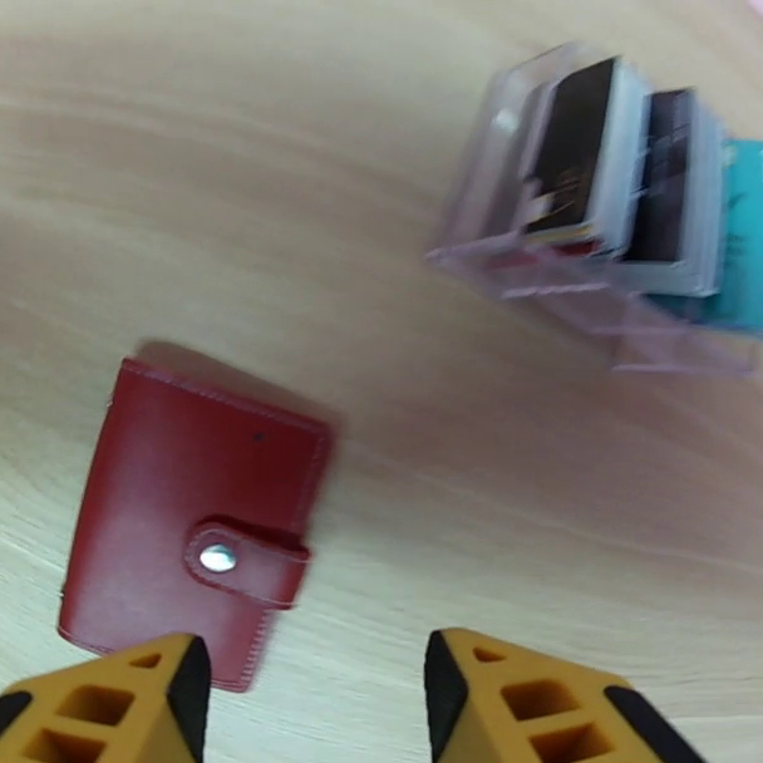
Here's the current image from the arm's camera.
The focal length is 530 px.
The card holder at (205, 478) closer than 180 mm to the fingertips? Yes
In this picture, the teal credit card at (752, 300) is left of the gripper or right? Right
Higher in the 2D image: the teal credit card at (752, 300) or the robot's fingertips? The teal credit card at (752, 300)
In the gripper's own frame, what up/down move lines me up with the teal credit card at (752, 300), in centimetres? 5.6 cm up
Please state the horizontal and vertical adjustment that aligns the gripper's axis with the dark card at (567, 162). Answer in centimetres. 8.4 cm right, 8.6 cm up
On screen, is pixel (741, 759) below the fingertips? Yes
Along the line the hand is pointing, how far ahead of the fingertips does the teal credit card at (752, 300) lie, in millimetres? 64 mm
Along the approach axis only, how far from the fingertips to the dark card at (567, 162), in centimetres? 11.0 cm
